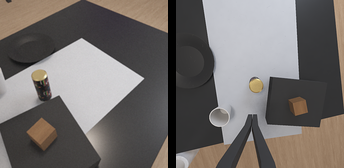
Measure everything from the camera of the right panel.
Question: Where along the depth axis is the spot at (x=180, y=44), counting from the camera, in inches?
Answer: 19 inches.

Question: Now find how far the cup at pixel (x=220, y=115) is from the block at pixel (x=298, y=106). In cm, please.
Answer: About 35 centimeters, straight-line.

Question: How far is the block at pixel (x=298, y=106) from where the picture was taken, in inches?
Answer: Close to 17 inches.

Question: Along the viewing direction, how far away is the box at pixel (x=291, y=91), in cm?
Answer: Its depth is about 48 centimeters.

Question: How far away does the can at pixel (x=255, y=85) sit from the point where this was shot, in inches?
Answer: About 16 inches from the camera.

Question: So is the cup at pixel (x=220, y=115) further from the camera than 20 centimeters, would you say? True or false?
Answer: True

